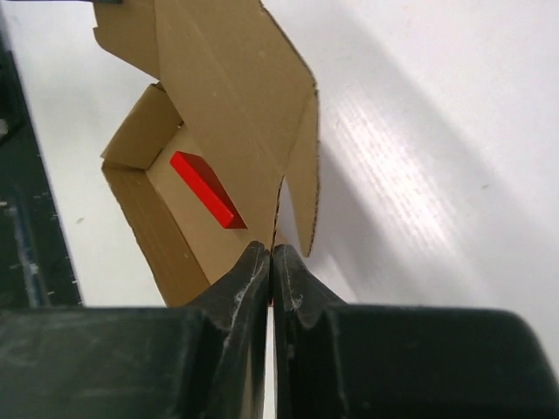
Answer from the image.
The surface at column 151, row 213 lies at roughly 310 millimeters from the camera.
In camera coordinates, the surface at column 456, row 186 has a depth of 242 millimeters.
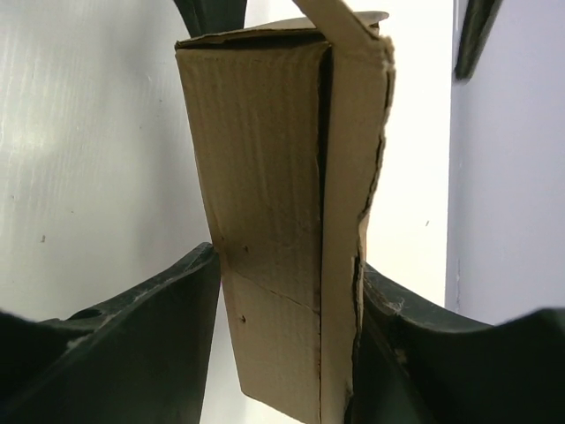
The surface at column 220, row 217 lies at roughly 121 millimeters from the camera.
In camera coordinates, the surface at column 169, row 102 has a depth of 246 millimeters.
